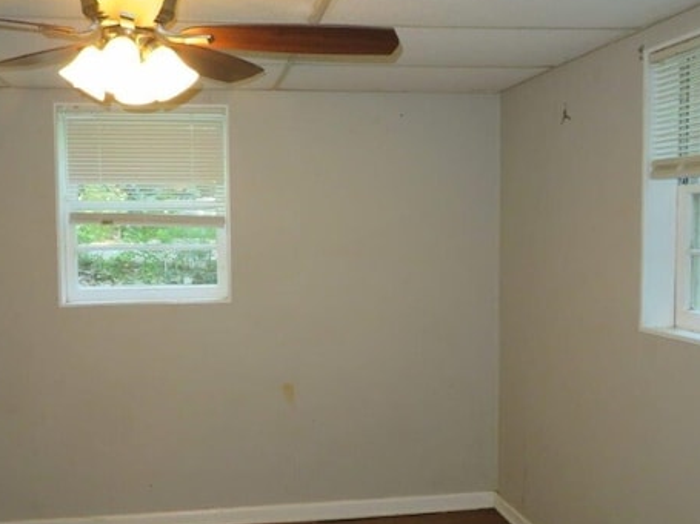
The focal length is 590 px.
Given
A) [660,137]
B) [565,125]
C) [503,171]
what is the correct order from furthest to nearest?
[503,171], [565,125], [660,137]

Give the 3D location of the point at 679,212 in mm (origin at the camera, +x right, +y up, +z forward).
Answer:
(1142, 170, 2176)

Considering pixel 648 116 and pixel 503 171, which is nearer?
pixel 648 116

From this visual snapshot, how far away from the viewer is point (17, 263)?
2.70 meters

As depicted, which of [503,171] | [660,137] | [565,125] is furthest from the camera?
[503,171]

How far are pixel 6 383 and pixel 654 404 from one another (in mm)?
2763

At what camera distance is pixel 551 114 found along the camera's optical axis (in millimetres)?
2718

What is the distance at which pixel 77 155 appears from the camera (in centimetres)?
282

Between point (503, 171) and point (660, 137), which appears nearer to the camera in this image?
point (660, 137)

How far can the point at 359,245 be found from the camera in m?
3.04

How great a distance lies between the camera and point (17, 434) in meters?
2.73

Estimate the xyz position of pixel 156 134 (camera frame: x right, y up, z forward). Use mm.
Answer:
(-961, 632, 2869)

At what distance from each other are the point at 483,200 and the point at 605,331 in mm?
1020

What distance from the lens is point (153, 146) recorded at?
287 cm

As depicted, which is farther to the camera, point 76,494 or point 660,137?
point 76,494

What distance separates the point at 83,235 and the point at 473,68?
6.58 ft

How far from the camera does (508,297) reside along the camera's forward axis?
10.2 feet

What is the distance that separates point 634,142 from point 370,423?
178cm

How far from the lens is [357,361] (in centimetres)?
306

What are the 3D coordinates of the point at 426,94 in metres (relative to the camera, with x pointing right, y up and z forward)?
(0.39, 0.85, 3.07)

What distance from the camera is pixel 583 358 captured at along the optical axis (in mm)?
2526

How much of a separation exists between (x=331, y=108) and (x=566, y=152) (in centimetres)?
112

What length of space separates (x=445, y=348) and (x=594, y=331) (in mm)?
863
